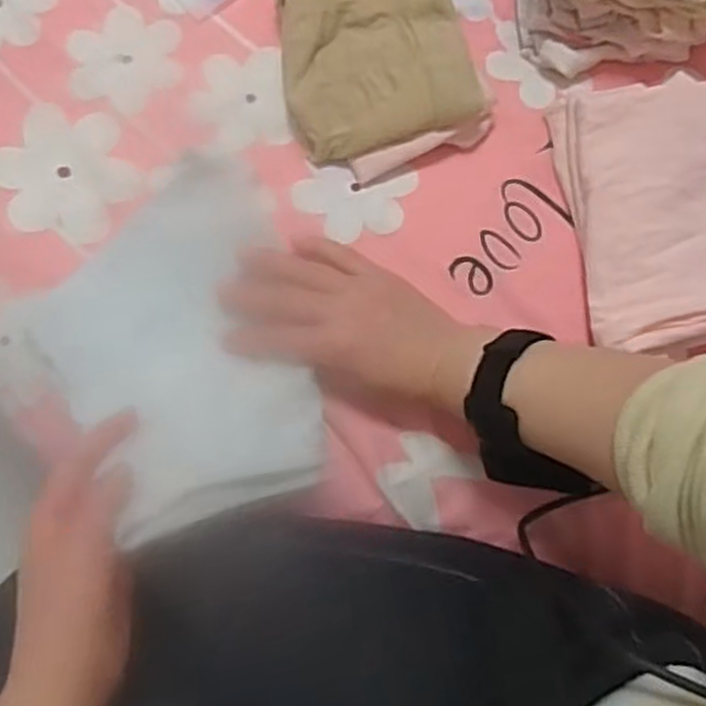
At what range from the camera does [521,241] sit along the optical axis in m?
0.53

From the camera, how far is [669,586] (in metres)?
0.47

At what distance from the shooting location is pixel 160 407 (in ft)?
1.53

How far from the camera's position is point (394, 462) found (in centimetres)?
50.8

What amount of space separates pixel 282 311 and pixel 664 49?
1.053 feet

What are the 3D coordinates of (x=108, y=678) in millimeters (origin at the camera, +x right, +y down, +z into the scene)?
(-113, 147, 393)

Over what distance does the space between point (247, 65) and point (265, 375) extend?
21.1 cm

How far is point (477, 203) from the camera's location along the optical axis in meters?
0.53

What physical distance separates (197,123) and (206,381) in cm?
17.9

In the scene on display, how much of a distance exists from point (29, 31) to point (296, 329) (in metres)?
0.28

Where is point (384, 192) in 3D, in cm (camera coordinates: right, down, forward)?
(2.1, -10.8, 53.1)

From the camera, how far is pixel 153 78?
21.23 inches

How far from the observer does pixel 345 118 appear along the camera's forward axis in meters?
0.52

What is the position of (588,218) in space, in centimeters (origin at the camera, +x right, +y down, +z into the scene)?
(14.9, -8.7, 50.8)

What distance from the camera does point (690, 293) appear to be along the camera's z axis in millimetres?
487

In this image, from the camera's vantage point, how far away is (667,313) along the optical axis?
48.8 cm

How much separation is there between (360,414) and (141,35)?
0.29 metres

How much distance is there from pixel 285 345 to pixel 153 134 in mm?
178
